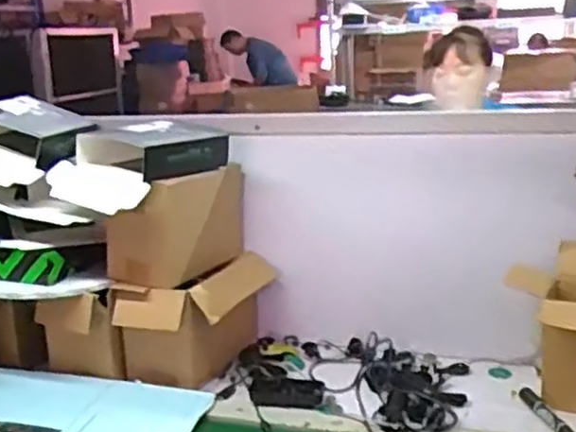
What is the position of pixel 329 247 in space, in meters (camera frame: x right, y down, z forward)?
(0.078, 0.059, 1.402)

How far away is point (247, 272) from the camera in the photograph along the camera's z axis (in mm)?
1235

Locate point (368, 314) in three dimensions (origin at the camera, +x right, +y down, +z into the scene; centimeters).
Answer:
(15.1, 18.6, 139.5)

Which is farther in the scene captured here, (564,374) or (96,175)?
(96,175)

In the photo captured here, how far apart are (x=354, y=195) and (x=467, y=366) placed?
1.240ft

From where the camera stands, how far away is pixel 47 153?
1269mm

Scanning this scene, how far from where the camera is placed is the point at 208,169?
3.947 feet

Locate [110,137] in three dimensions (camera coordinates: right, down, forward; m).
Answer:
(-0.291, -0.128, 1.202)

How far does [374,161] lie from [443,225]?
17.6cm

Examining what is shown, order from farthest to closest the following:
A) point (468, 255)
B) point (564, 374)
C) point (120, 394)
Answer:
point (468, 255), point (120, 394), point (564, 374)

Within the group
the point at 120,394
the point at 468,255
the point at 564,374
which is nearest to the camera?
the point at 564,374

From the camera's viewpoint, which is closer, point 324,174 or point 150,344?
point 150,344

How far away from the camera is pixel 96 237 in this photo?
3.924 feet

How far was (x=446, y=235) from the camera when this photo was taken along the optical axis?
1.381 meters

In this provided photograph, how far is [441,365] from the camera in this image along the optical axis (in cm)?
121.2

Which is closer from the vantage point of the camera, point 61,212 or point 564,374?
point 564,374

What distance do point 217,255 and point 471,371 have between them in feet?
1.508

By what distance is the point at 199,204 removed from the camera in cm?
116.8

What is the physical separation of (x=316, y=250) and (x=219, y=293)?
0.972ft

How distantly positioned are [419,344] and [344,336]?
0.138 m

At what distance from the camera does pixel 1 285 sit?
3.927 ft

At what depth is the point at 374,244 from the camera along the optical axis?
4.607 ft

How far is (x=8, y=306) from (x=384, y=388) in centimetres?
62.6
